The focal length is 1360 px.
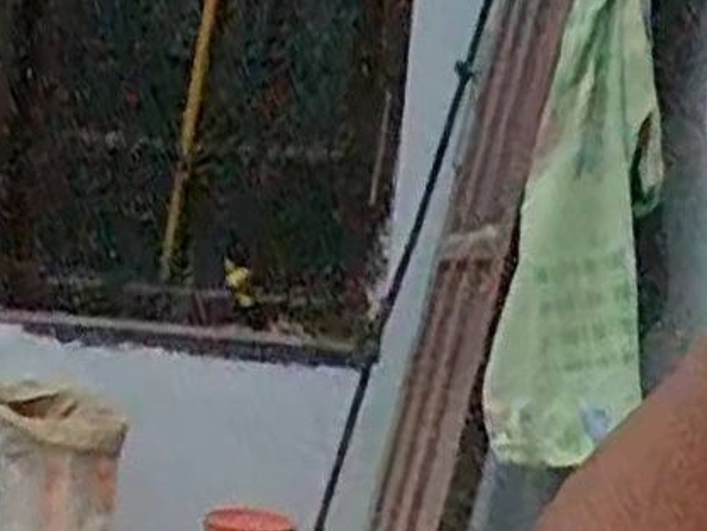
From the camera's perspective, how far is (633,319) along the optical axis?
149.0cm

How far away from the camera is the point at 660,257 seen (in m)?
1.50

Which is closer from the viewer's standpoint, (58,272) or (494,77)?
(494,77)

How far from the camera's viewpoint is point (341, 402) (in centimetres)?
247.0

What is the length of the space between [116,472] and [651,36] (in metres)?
1.15

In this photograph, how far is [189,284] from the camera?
2.33m

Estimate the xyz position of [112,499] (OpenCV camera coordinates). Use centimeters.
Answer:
(-39.4, 38.3, 219.7)

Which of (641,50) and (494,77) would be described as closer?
(641,50)

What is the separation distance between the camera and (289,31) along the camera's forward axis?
90.54 inches

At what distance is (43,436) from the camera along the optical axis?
2129 millimetres

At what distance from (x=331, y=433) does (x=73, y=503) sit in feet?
1.81

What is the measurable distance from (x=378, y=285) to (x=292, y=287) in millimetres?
148

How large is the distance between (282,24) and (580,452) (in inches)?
42.43

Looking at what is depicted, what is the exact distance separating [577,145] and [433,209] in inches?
31.07

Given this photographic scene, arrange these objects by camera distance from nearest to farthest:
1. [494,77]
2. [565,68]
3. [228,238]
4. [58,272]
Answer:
[565,68]
[494,77]
[228,238]
[58,272]

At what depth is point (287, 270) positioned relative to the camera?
233.7cm

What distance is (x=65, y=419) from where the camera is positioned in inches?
83.89

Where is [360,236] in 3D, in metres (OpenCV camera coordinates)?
(0.012, -0.053, 2.545)

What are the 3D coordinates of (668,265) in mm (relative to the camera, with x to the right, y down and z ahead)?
(340, 1, 1503)

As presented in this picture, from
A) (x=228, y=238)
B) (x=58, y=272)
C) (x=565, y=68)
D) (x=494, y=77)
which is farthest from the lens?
(x=58, y=272)

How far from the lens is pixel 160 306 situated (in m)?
2.33

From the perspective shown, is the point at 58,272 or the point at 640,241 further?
the point at 58,272

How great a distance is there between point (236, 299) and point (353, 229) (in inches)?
11.96
